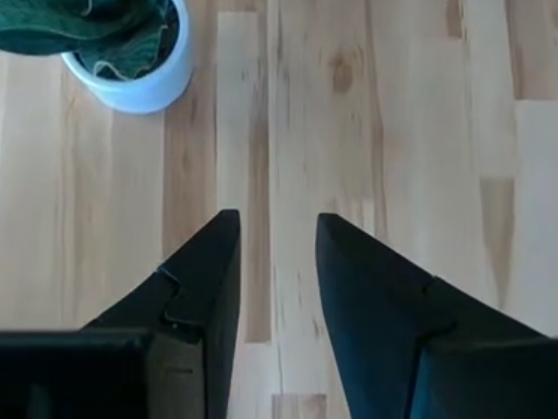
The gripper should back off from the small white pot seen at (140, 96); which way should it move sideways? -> right
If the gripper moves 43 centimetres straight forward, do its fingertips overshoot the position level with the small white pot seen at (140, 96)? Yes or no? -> yes
